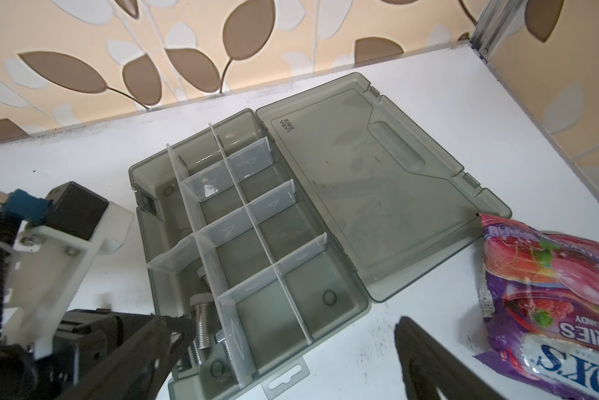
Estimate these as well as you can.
(1) If the gripper wants to line up with the candy bag at column 540, row 279, which way should it move laterally?
Solution: right
(2) Moving left or right — which one takes the gripper toward the translucent grey plastic organizer case at column 356, row 198?
Solution: right
(3) With respect to the translucent grey plastic organizer case at column 356, row 198, where is the candy bag at column 540, row 279 in depth from the camera: closer or farther?
Solution: closer
(4) For the candy bag at column 540, row 279, the stationary target, which direction must the case lid at column 397, row 199 be moved horizontally in the image?
Solution: right
